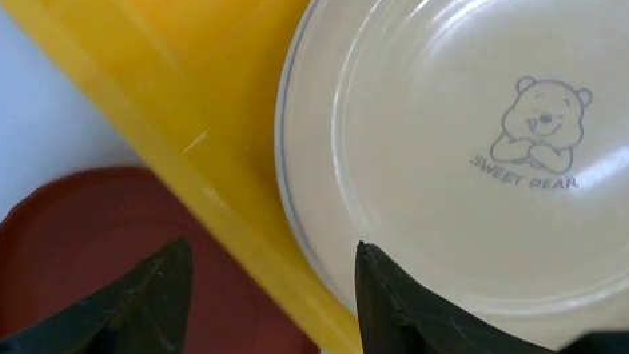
Sweeping sideways from the photo's centre, which direction gets you to the edge without ever passing the small dark red round plate at (83,229), right or left? Answer in JSON.
Answer: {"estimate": "right"}
For someone facing the lens head-on, which arm, left or right, could reach the small dark red round plate at (83,229) without crossing their body? Answer in JSON.
Answer: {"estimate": "right"}
